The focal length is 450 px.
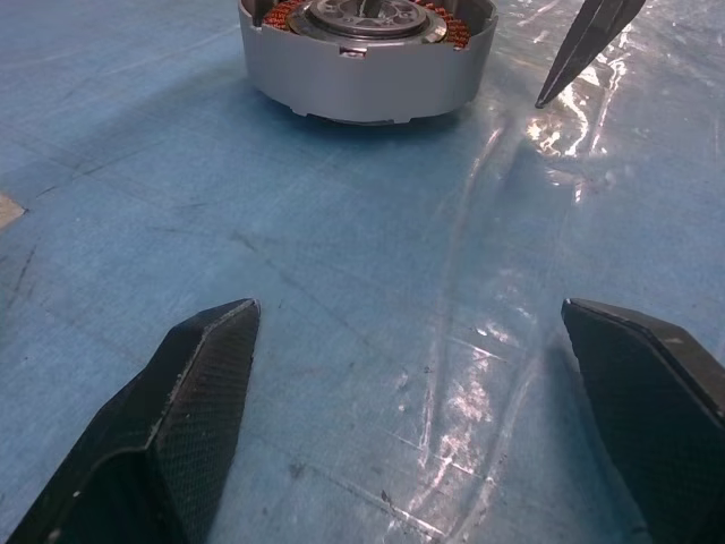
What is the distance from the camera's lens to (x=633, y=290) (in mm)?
121

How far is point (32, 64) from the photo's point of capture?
0.617ft

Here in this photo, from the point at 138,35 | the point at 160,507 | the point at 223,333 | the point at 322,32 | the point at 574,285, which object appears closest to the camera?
the point at 160,507

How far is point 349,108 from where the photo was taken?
14.5cm

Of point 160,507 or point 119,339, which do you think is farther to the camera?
point 119,339

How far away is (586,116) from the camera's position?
184mm

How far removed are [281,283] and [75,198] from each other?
0.236 ft

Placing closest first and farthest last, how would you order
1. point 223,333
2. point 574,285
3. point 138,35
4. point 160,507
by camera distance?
point 160,507, point 223,333, point 574,285, point 138,35

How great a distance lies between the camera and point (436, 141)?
164mm

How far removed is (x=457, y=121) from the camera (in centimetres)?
17.4

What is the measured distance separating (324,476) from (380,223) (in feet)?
0.239

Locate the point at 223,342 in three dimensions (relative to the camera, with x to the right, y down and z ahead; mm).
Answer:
(-25, 13, 80)

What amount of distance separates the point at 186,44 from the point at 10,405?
0.180 m

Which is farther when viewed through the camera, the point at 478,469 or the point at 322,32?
the point at 322,32

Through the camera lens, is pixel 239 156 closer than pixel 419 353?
No

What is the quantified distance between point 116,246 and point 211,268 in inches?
1.10

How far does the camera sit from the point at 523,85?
0.649 feet

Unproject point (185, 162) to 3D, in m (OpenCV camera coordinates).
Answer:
(-0.059, -0.037, 0.146)

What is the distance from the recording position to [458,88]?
0.151m

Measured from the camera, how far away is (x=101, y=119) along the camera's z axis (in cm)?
16.1

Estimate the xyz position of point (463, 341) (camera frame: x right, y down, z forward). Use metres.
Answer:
(0.024, 0.017, 0.107)

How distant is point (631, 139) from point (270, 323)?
15.8 cm

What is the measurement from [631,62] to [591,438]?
0.213 metres
